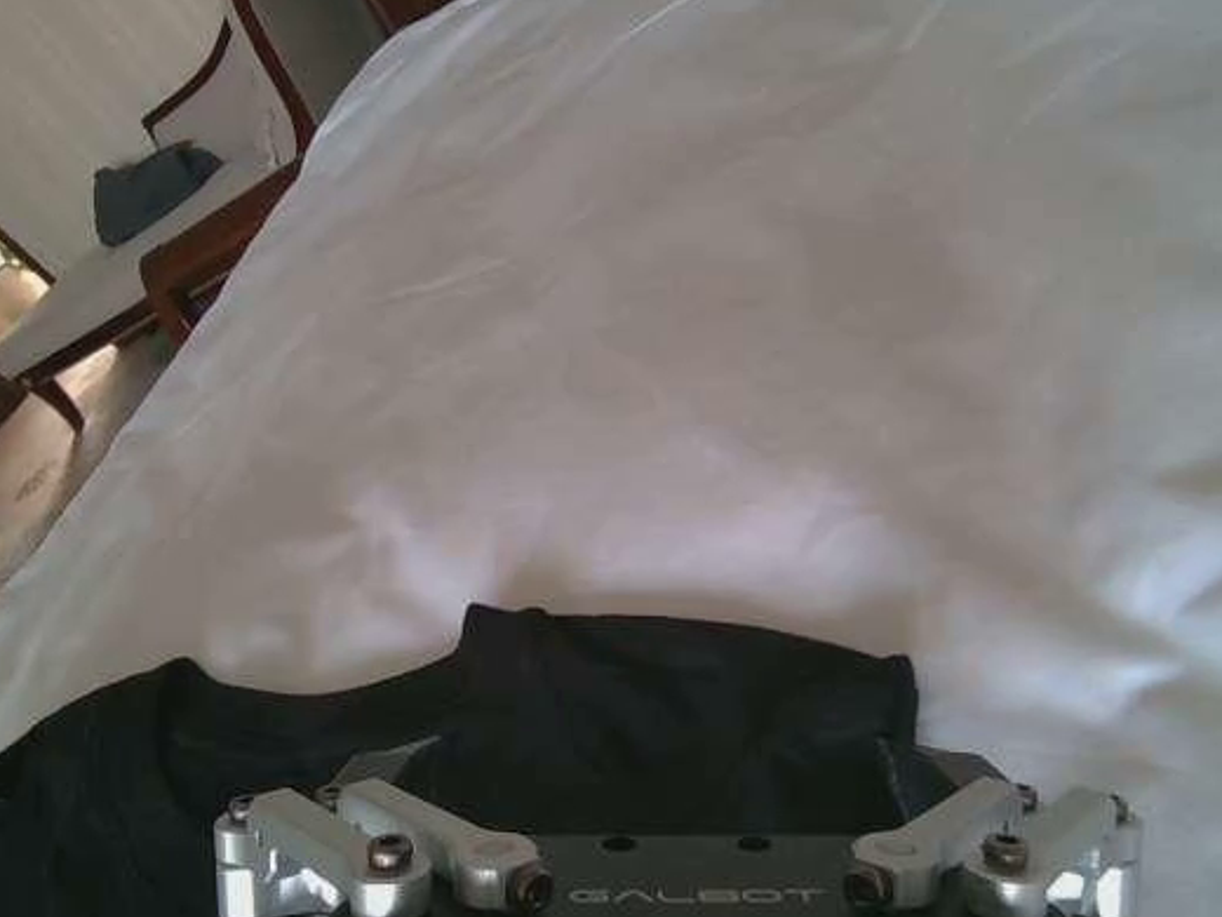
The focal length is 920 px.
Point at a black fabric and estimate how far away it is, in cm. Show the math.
Pixel: (142, 191)
Opposite edges: (95, 212), (215, 170)
Apparent size = √((215 − 95)² + (212 − 170)²) = 127 px
Actual size ≈ 45.1 cm
Depth = focal length × actual size / apparent size = 920 × 45.1 / 127 = 326.7 cm
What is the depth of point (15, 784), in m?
0.381
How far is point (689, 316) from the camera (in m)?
0.379
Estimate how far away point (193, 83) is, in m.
3.117
